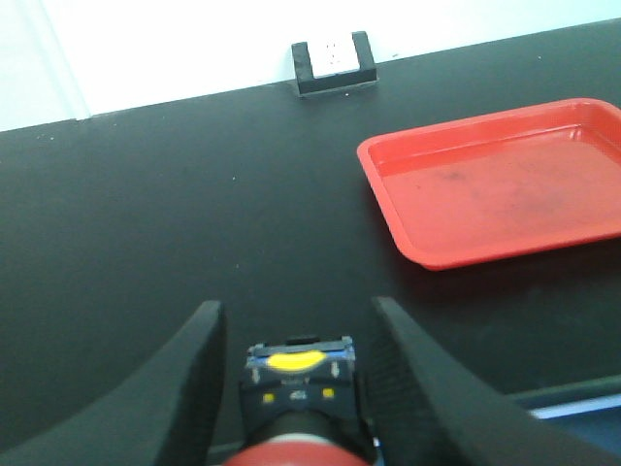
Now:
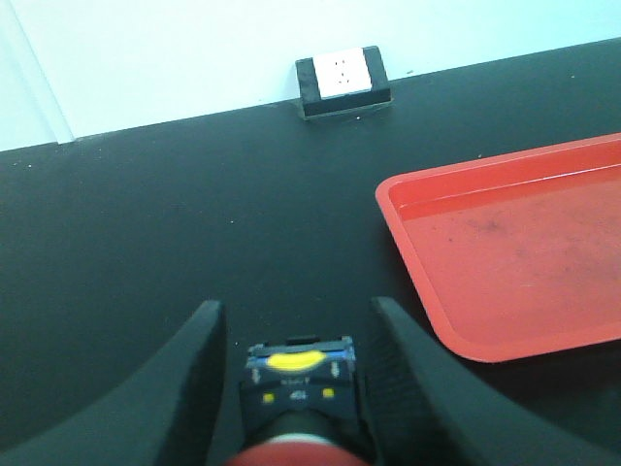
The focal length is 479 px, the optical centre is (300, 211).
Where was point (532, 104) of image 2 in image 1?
[500, 80]
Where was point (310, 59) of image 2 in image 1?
[305, 43]
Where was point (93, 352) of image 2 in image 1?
[120, 276]
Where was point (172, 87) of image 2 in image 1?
[179, 69]
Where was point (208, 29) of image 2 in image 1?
[212, 16]
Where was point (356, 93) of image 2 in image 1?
[345, 73]
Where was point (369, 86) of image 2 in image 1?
[357, 67]
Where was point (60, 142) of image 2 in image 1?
[78, 118]
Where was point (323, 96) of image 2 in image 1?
[316, 75]
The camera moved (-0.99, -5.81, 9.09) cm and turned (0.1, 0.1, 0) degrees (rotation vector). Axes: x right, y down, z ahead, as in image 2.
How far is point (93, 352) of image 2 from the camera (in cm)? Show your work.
In image 1: (120, 276)
Lens distortion: small
Without the rotation = (120, 276) rotated by (-0.1, -0.1, 0) degrees = (119, 277)
Shift in y = 277 - 352 = -75 px
Pixels from centre = 277 - 211 = 66 px
Depth = (focal length * move down - pixels from centre * move ahead) / shift = (479 * (-5.81) - 66 * 9.09) / (-75) = (-2782.99 - 599.94) / (-75) = -3382.93 / (-75) = 45.1 cm
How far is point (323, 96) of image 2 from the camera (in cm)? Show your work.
In image 1: (316, 75)
Lens distortion: small
Without the rotation = (316, 75) rotated by (-0.1, -0.1, 0) degrees = (315, 76)
Shift in y = 76 - 96 = -20 px
Pixels from centre = 76 - 211 = -135 px
Depth = (focal length * move down - pixels from centre * move ahead) / shift = (479 * (-5.81) - (-135) * 9.09) / (-20) = (-2782.99 - (-1227.15)) / (-20) = -1555.84 / (-20) = 77.8 cm
